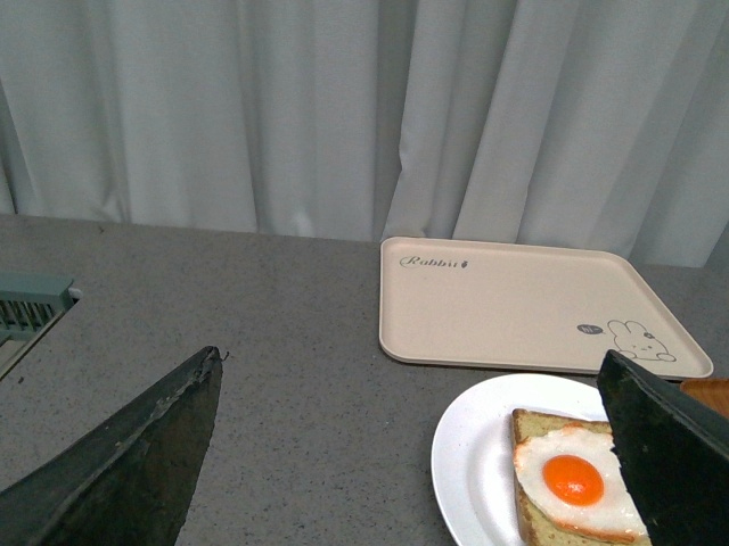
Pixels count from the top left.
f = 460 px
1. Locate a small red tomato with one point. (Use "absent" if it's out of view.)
absent
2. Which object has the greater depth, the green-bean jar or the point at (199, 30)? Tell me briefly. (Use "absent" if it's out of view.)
absent
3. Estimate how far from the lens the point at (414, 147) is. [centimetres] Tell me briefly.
The z-distance from the camera to the point at (414, 147) is 61.1 cm.
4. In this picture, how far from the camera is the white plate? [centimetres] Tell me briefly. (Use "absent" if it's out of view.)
Seen from the camera, the white plate lies at a depth of 37.9 cm.
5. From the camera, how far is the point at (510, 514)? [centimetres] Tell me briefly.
In camera coordinates, the point at (510, 514) has a depth of 34.8 cm.
